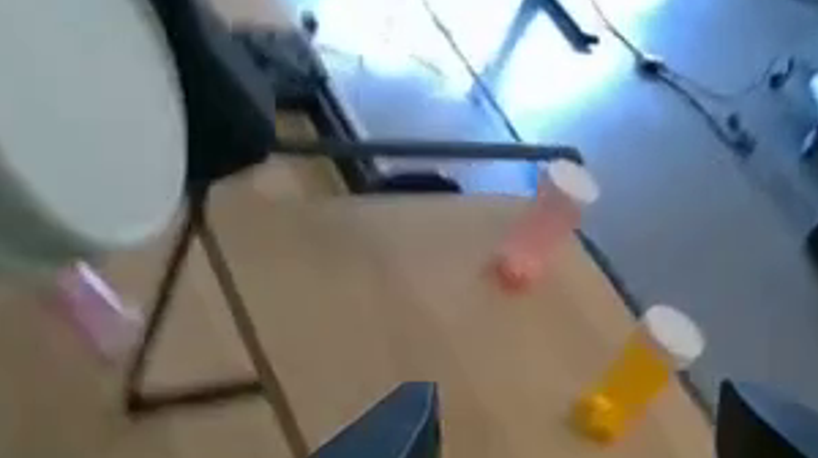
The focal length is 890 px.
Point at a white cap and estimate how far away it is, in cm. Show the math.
Position in the image: (672, 331)
Opposite edges: (648, 308), (697, 356)
Size in the image = sqrt((697 - 648)^2 + (356 - 308)^2) = 69 px
Real size ≈ 2.6 cm
Distance = focal length * real size / size in the image = 890 * 2.6 / 69 = 33.5 cm
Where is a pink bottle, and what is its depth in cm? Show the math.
Position in the image: (543, 224)
Opposite edges: (502, 282), (581, 167)
Size in the image = sqrt((581 - 502)^2 + (282 - 167)^2) = 140 px
Real size ≈ 6.6 cm
Distance = focal length * real size / size in the image = 890 * 6.6 / 140 = 42.0 cm
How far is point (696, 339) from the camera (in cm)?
34.9
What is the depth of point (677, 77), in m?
3.27
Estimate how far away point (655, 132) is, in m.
2.92
